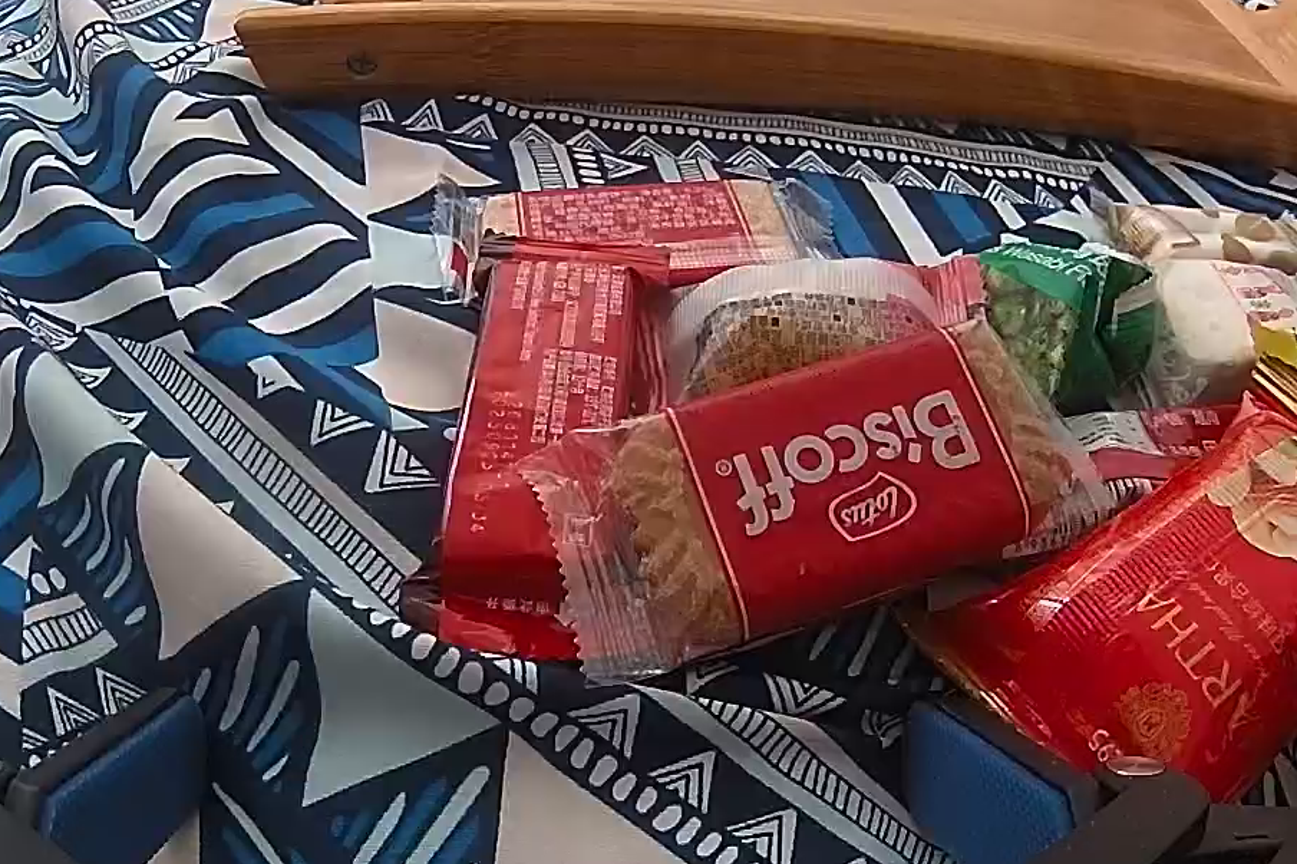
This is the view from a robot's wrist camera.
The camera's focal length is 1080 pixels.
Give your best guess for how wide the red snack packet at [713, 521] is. 3.5 centimeters
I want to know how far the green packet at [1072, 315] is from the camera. 17.4 centimeters
